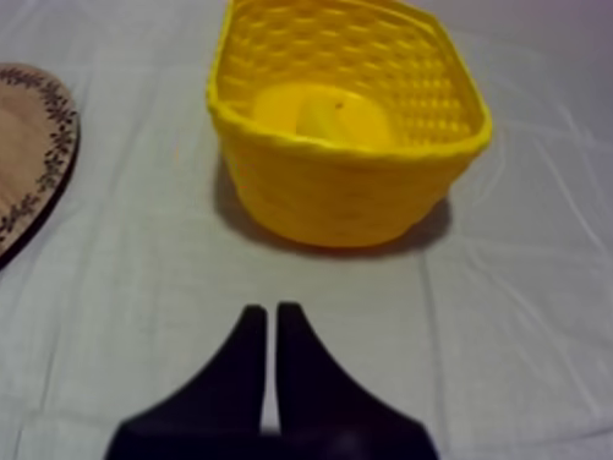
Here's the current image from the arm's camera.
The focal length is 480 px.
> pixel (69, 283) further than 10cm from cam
Yes
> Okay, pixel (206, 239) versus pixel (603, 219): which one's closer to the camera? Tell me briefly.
It's pixel (206, 239).
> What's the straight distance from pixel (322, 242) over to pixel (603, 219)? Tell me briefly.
Best guess: 29.2cm.
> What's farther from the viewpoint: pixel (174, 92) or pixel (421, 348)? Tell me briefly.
Pixel (174, 92) is farther.
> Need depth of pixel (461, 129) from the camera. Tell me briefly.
Looks like 31.8cm.
